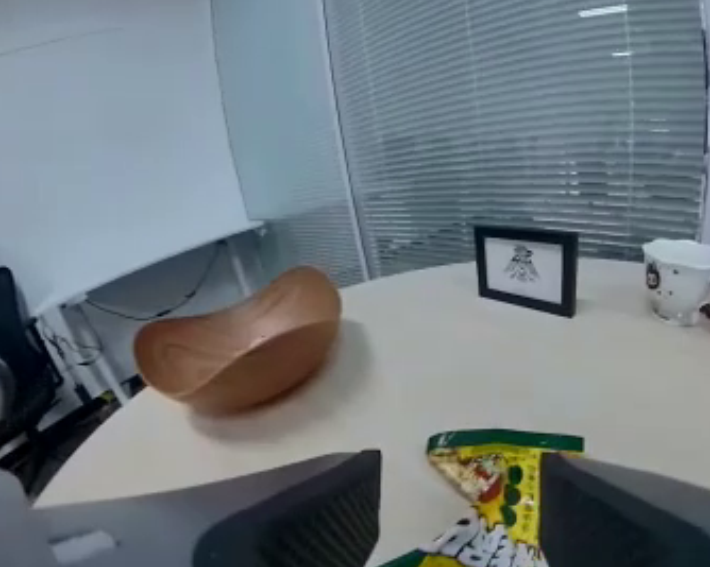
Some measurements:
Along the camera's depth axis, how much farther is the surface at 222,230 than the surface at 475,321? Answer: 1577 mm
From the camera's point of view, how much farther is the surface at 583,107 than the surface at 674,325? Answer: 265 mm
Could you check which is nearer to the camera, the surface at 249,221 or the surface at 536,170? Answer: The surface at 536,170
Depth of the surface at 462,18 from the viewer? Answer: 654 mm
